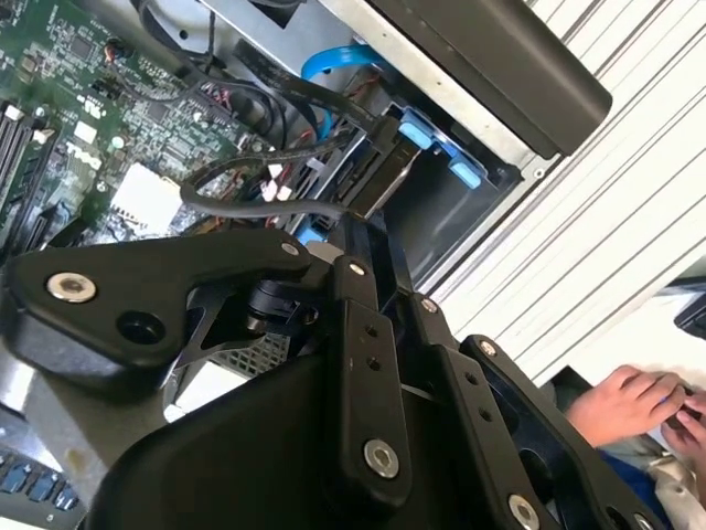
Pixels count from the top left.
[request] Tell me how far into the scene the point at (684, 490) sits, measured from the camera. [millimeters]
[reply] 649 mm
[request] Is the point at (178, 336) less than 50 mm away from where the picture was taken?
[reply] no
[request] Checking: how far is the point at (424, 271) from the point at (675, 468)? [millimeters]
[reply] 757 mm
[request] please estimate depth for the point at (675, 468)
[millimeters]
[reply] 705 mm
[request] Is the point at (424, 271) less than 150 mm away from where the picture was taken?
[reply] no
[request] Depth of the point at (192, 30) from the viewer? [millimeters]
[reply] 304 mm
